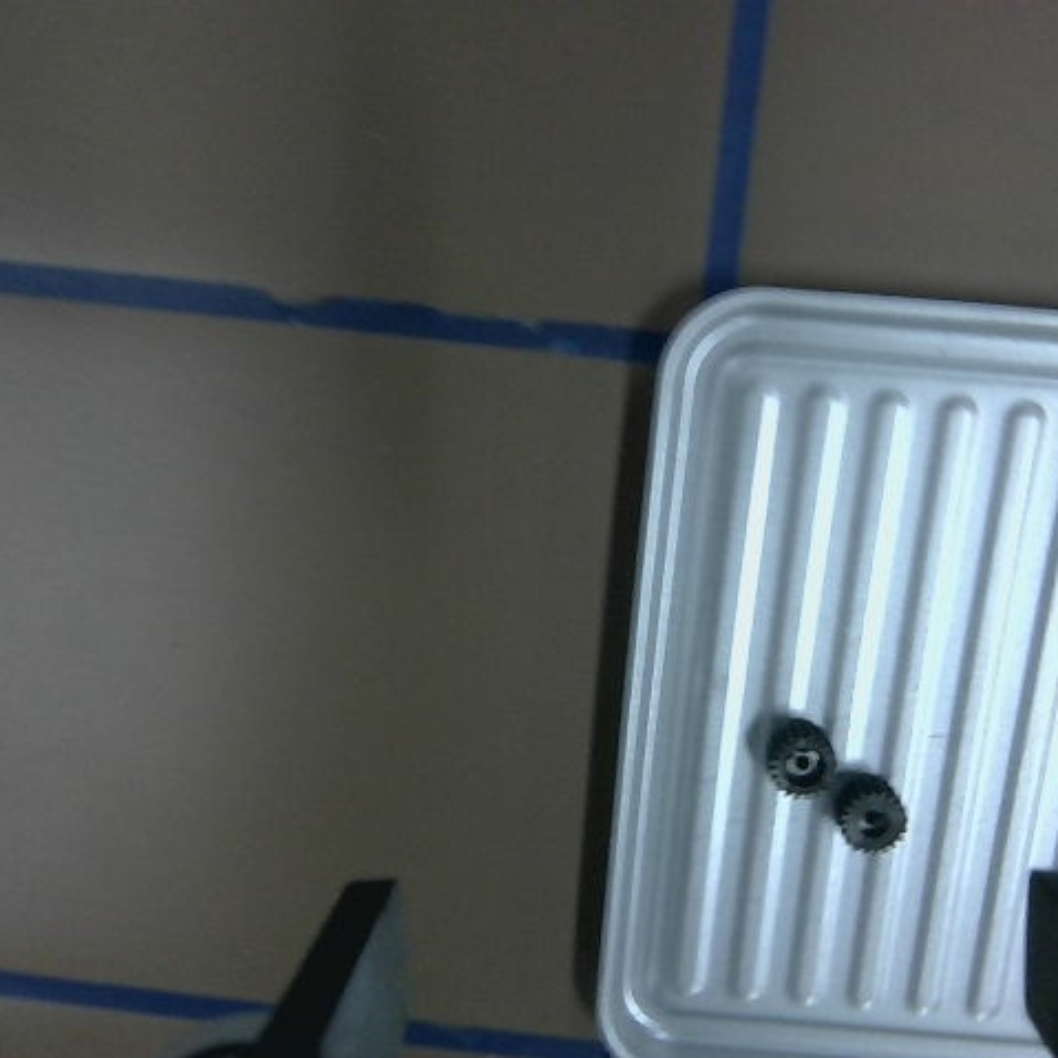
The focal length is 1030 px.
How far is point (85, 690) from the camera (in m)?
0.330
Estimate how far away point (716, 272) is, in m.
0.298
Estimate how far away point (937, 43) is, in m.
0.284
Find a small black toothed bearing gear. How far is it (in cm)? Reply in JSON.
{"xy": [800, 763], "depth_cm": 32.0}
